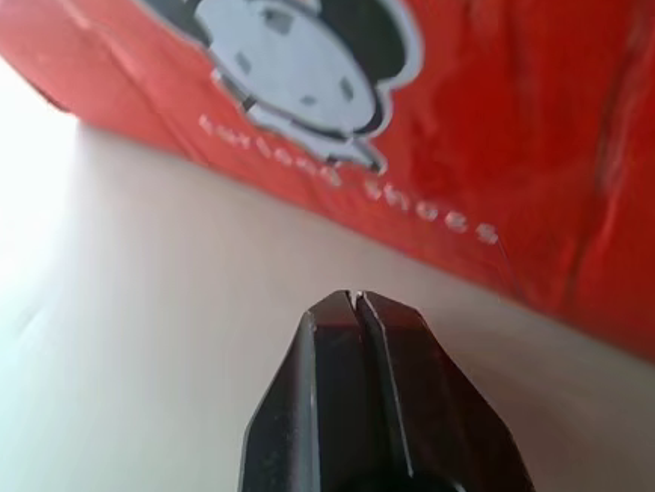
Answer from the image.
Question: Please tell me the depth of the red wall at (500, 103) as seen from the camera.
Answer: It's roughly 7.0 centimeters from the lens.

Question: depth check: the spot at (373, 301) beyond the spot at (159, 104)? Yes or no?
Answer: No

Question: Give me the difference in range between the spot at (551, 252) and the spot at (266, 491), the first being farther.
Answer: Close to 2.6 centimeters.

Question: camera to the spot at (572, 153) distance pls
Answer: Depth: 6.9 centimeters.

